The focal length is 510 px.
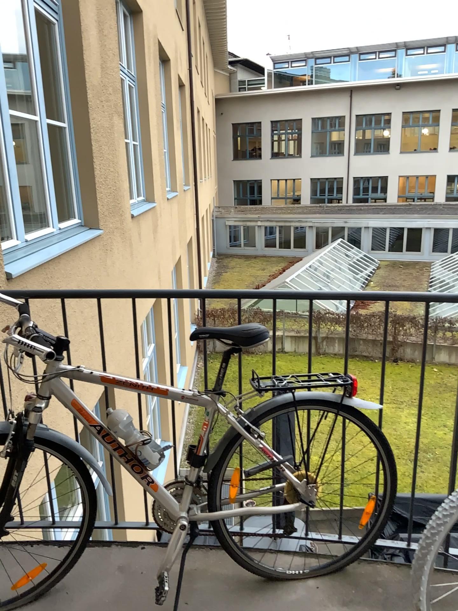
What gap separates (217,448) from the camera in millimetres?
1732

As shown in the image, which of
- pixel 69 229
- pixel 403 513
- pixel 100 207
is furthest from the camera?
pixel 100 207

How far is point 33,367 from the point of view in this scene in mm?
2230

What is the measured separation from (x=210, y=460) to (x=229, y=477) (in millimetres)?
91

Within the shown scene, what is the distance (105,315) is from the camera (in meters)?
4.24

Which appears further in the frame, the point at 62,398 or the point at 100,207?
the point at 100,207

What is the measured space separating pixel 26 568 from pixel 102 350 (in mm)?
1934

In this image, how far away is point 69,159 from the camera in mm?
3877

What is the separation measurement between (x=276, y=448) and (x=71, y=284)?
7.46 ft

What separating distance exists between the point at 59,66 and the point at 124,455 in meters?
3.16

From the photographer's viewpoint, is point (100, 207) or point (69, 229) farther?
point (100, 207)

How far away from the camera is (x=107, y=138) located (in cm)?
429

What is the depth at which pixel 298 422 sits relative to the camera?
6.10ft

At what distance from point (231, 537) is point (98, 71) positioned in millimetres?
3594

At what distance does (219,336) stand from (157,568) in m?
0.91

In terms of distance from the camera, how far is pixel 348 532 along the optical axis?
196 centimetres

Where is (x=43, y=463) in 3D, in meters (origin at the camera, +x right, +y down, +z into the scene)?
(-1.02, 0.90, 2.79)

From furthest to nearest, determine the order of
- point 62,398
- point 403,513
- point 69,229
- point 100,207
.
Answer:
point 100,207 → point 69,229 → point 403,513 → point 62,398

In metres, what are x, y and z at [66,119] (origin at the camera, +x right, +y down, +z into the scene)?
(-1.23, -1.37, 3.88)

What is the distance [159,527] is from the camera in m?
1.83

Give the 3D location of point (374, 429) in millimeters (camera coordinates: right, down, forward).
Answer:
(522, 465, 1805)

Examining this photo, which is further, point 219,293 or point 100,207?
point 100,207

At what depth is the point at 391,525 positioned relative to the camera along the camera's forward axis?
1.89 metres
